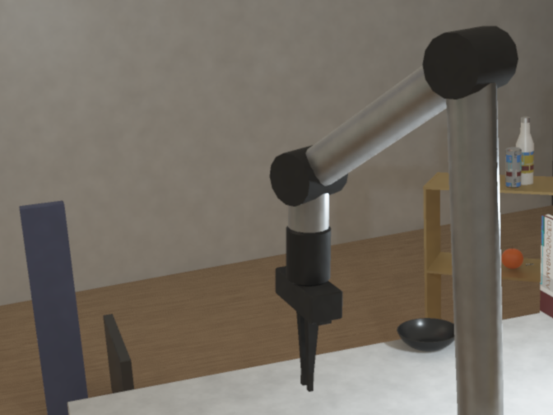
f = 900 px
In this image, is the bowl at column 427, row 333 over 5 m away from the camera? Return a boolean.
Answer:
False
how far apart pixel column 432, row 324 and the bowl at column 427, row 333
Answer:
0.03 m
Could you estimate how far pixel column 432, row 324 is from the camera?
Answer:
2.24 m
